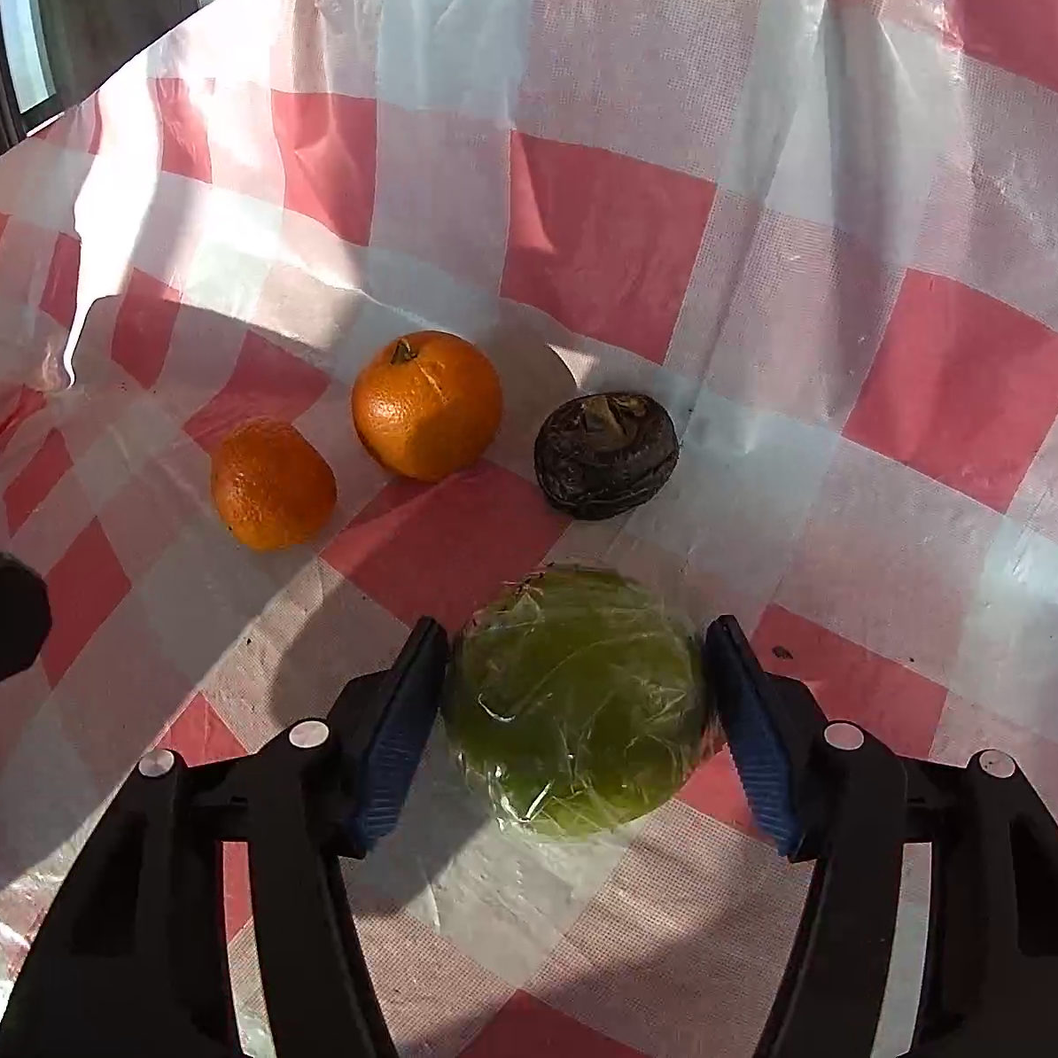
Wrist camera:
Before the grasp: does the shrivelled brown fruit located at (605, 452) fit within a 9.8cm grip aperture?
Yes.
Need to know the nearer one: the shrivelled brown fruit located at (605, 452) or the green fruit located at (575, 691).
The green fruit.
